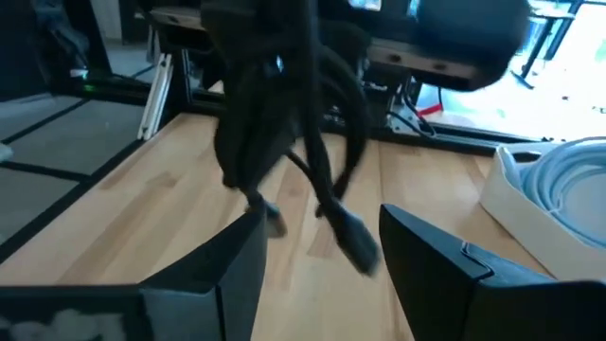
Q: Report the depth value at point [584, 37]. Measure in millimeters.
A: 3285
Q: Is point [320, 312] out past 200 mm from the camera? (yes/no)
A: yes
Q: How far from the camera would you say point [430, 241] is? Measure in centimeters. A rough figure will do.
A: 8
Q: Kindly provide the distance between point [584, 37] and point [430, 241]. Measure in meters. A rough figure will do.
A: 4.64
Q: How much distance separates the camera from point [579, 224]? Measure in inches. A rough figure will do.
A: 13
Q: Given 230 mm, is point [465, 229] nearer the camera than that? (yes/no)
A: no
